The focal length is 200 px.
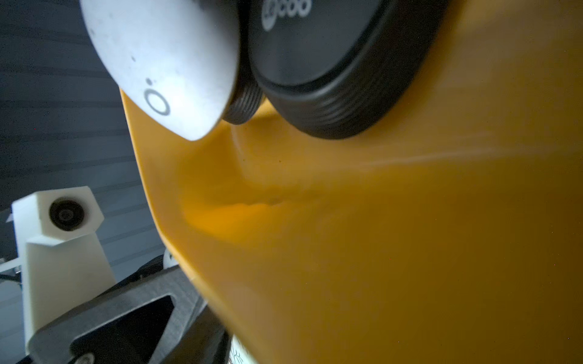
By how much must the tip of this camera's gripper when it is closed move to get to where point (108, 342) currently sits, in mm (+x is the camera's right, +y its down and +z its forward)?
(-87, 25, 6)

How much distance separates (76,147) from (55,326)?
1.559 feet

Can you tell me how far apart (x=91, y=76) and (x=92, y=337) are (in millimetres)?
518

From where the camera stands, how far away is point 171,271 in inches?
4.07

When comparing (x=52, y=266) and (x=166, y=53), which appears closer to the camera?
(x=166, y=53)

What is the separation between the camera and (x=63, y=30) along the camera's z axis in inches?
15.33

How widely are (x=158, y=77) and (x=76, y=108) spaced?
1.699 ft

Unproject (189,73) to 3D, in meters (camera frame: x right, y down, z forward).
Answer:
(-0.031, -0.032, 0.067)

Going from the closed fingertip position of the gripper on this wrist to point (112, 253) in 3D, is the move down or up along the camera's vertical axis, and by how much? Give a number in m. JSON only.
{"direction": "down", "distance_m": 0.118}

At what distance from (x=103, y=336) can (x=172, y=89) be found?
0.384 feet

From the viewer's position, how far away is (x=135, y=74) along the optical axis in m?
0.071

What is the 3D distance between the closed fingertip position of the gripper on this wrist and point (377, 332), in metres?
0.061

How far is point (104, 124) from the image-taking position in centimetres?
44.3

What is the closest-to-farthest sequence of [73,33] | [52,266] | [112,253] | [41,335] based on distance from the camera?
[41,335] → [52,266] → [73,33] → [112,253]

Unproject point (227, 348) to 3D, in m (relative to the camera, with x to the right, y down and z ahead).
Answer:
(-0.020, 0.059, 0.076)

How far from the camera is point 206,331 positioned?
66 mm

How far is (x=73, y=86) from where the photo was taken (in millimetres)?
407

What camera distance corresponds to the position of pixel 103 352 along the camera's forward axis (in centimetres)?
9.9

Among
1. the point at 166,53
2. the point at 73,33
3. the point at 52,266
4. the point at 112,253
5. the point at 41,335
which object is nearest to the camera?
the point at 166,53

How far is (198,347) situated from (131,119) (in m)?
0.118

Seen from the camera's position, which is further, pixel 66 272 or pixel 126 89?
pixel 66 272

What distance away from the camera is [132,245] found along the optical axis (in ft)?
1.678

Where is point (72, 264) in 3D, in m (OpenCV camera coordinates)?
(-0.137, 0.053, 0.133)

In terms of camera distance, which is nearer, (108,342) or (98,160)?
(108,342)

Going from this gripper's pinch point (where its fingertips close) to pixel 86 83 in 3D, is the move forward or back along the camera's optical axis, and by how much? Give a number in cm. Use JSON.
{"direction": "forward", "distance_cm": 32.2}

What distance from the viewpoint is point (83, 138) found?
42.5 centimetres

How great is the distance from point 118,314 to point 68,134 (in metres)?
0.491
